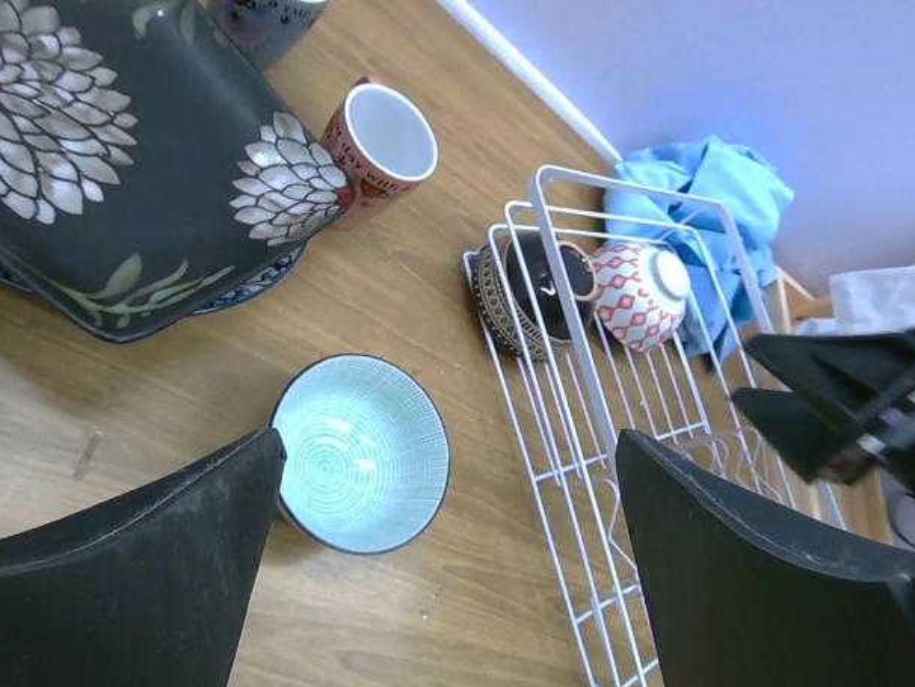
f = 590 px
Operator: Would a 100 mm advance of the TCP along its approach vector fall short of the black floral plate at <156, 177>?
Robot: yes
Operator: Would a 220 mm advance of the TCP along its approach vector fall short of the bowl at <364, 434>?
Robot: no
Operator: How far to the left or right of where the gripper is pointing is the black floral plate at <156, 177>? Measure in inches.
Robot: left: 6.2 in
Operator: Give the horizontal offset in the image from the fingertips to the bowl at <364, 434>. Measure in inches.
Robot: left: 2.5 in
